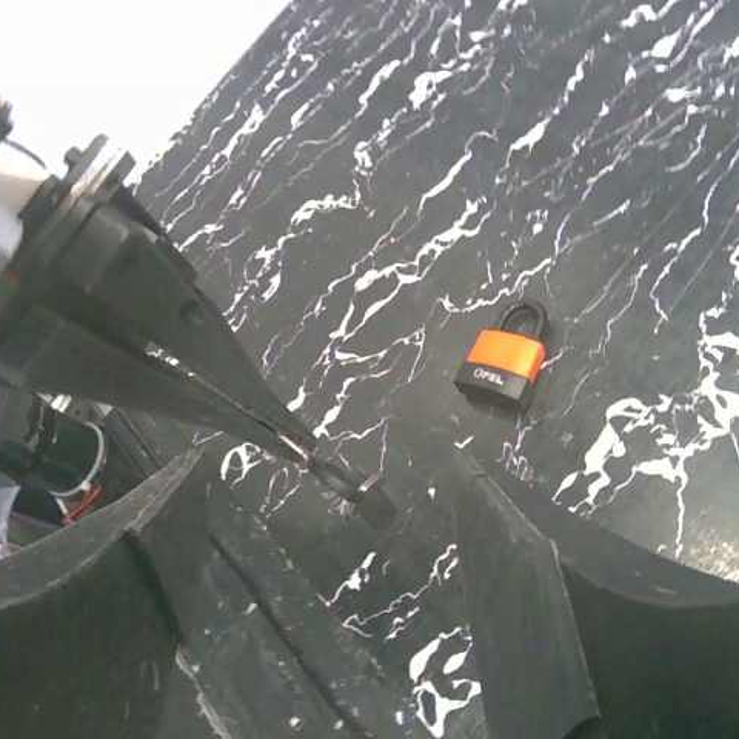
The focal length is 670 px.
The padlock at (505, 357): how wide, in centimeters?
4.1 centimeters

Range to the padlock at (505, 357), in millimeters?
407 millimeters

